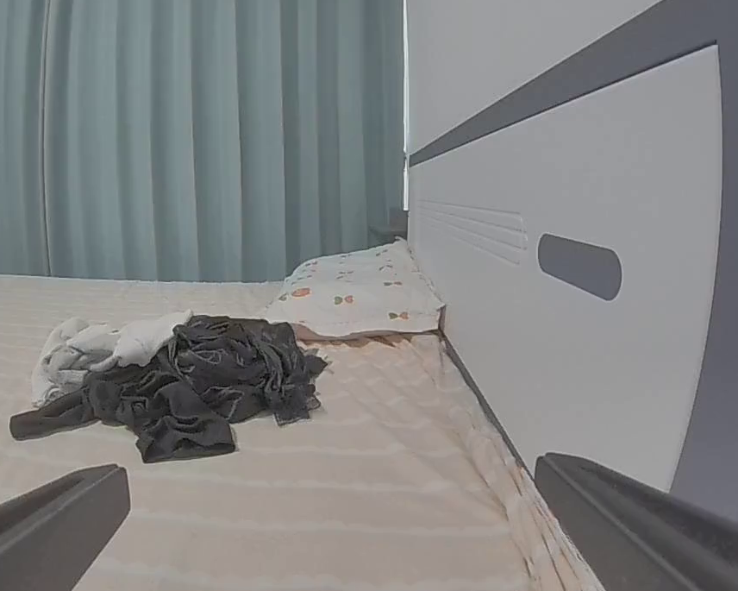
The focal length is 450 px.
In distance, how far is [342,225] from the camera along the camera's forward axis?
1987 mm

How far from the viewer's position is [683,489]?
9.19 inches

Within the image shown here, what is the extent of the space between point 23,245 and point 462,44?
219.6 centimetres

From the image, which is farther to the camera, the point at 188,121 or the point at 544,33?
the point at 188,121

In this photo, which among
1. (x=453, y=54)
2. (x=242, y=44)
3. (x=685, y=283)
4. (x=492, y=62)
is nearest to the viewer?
(x=685, y=283)

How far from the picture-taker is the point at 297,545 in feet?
1.339

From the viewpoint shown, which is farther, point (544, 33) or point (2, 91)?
point (2, 91)

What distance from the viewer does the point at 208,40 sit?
1.695 metres

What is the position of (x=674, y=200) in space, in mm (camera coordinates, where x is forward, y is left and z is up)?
(248, -191, 54)

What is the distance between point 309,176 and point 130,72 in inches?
38.42

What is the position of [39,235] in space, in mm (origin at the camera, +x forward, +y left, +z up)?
(1829, 1612, 261)

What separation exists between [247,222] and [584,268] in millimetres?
1719

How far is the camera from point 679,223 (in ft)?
0.799

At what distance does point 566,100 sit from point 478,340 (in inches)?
15.72

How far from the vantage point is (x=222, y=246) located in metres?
1.914

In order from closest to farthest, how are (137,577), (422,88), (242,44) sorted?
(137,577)
(422,88)
(242,44)

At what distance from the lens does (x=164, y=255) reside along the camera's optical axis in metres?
1.904

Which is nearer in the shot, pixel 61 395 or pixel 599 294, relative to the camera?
pixel 599 294

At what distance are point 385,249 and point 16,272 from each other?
6.179 ft

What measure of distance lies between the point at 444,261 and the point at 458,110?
1.035 feet

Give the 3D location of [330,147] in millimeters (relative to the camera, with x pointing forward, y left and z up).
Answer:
(1880, 162, 645)

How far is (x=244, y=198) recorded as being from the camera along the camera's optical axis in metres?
1.877

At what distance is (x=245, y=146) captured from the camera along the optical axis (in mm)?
1824
